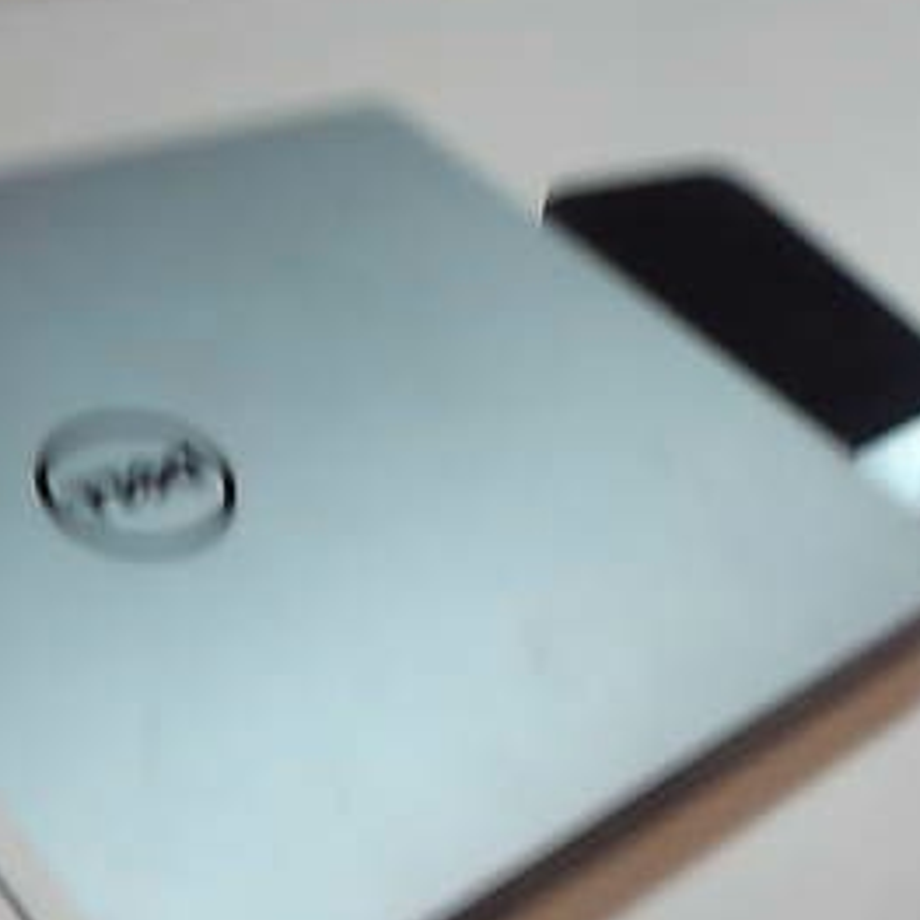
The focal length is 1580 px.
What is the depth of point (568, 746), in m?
0.298
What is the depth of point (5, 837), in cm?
25.6
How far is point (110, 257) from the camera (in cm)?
38.1
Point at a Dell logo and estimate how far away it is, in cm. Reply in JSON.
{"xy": [134, 484], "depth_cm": 32.3}
